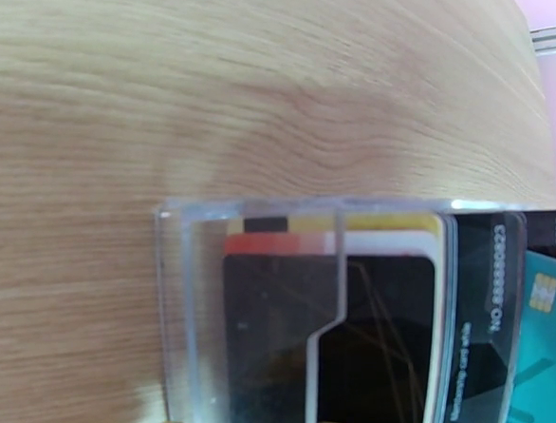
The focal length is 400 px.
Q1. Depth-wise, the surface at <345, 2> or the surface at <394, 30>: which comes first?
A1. the surface at <345, 2>

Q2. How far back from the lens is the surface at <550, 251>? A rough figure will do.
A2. around 4 inches

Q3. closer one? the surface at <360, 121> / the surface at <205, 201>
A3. the surface at <205, 201>

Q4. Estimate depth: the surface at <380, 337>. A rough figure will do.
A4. around 3 inches

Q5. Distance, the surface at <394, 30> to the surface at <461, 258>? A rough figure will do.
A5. around 5 inches

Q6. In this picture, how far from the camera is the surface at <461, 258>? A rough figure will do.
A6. around 4 inches

